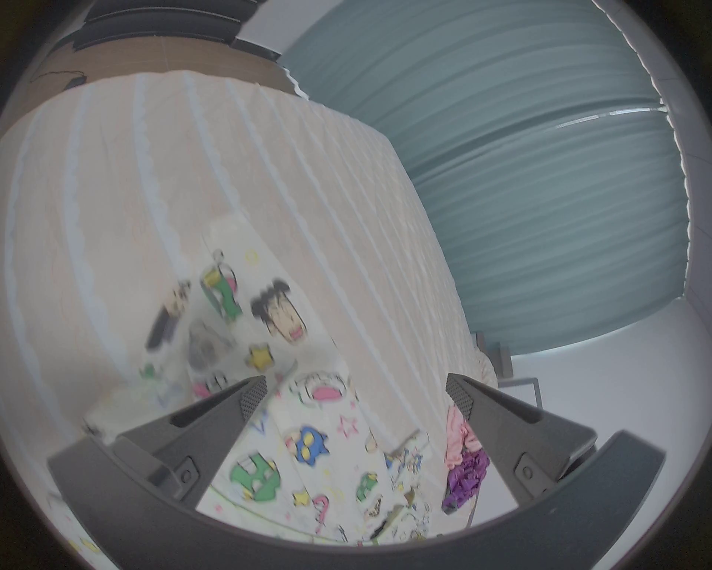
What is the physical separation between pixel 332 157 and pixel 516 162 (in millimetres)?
1187

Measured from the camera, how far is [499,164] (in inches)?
33.79

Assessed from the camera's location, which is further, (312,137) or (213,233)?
(312,137)

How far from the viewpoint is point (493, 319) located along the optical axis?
137.5 cm

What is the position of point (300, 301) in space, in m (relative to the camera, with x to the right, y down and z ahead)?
(-0.054, 0.017, 0.185)

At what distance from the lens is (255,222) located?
0.191m

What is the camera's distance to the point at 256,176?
0.204 metres

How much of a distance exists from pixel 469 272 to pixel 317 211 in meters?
1.348

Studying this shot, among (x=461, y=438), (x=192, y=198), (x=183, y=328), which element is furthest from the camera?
(x=461, y=438)

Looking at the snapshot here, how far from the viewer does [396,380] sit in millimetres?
320

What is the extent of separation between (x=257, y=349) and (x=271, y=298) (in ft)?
0.160

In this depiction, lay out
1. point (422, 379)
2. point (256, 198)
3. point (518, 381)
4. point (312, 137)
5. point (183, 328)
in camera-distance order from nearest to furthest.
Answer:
point (183, 328), point (256, 198), point (312, 137), point (422, 379), point (518, 381)

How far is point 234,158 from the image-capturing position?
0.599 ft

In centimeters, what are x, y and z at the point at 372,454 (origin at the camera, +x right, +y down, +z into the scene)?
(2.1, 20.5, 18.6)

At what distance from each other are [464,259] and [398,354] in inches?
46.98

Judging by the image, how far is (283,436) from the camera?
14.2cm

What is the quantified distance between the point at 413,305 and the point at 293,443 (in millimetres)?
384

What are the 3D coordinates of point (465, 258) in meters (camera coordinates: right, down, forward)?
(0.787, -0.186, 1.250)

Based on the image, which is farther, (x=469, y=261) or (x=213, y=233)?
(x=469, y=261)

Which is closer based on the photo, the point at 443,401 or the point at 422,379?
the point at 422,379

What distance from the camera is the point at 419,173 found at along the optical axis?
3.621 ft

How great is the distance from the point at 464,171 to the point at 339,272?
119.4cm

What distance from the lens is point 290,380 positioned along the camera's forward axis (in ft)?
0.566
